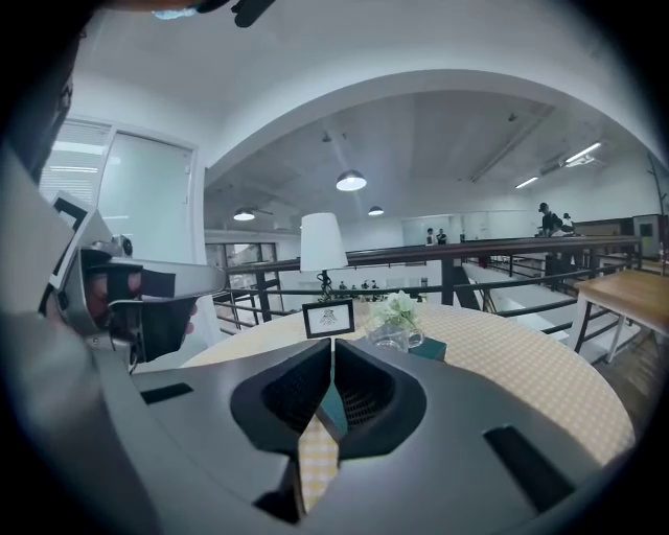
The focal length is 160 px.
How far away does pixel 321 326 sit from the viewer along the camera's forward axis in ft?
1.504

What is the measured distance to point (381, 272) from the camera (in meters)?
5.262

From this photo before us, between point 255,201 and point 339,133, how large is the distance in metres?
2.923

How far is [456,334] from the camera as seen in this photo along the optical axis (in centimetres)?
35.1

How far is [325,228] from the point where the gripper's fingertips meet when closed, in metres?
0.392

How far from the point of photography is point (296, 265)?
3.459ft

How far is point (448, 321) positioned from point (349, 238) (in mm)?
5322

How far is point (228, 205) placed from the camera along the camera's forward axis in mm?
3769

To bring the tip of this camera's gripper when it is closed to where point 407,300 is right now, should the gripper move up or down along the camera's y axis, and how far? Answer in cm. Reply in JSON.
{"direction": "down", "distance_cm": 5.3}

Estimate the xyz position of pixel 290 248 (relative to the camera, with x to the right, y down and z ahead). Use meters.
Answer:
(-1.600, -0.606, 5.565)

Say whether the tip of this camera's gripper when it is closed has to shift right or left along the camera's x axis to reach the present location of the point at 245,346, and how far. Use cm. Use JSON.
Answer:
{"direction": "left", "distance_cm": 26.8}

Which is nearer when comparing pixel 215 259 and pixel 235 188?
pixel 235 188

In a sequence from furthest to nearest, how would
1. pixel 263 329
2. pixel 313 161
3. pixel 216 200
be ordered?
pixel 216 200
pixel 313 161
pixel 263 329

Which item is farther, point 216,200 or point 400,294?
point 216,200

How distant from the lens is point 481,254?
63.2cm

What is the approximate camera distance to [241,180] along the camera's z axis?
3284 millimetres

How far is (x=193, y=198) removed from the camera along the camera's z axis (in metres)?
1.211

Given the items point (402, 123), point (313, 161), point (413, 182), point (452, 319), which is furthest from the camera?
point (413, 182)

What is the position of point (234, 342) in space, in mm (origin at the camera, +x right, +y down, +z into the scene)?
(-329, 256, 441)

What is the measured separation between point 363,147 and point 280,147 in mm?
1634

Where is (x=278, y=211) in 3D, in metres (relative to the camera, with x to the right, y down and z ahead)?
(-1.671, -1.599, 4.453)

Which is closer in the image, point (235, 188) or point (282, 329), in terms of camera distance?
point (282, 329)

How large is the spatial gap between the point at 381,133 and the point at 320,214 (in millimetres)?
3100

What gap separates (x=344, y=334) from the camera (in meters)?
0.461

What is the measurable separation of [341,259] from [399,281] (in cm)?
506.9

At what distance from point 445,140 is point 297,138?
9.664ft

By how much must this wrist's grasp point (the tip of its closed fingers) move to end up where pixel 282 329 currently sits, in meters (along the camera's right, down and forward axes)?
(-0.177, 0.178, 0.419)
